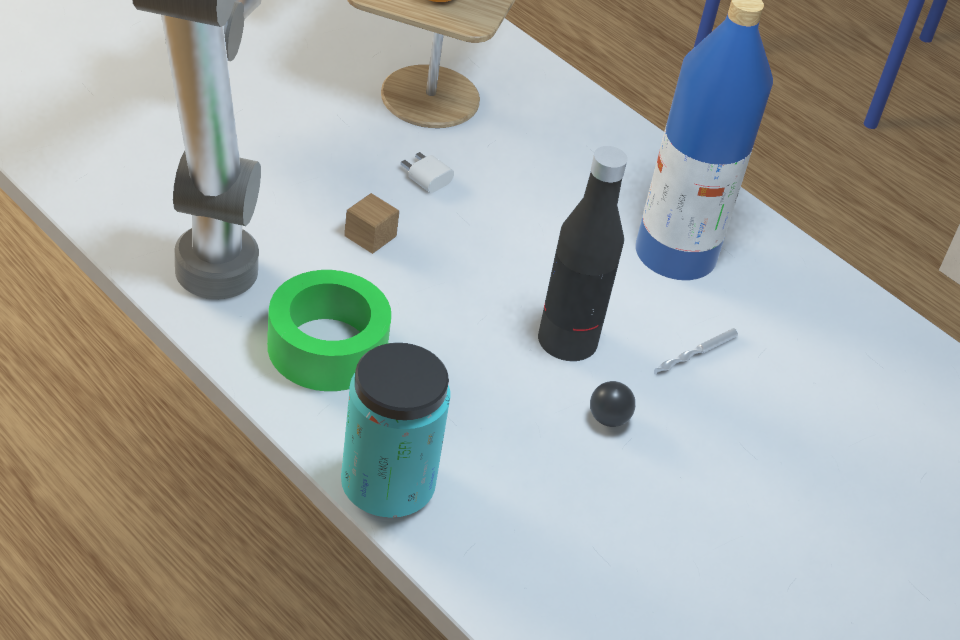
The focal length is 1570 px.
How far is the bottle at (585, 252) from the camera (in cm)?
144.5
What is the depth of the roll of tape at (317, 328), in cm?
144.0
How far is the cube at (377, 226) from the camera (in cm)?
165.9
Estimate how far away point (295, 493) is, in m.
2.301
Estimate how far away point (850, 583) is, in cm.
137.2
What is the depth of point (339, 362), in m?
1.430
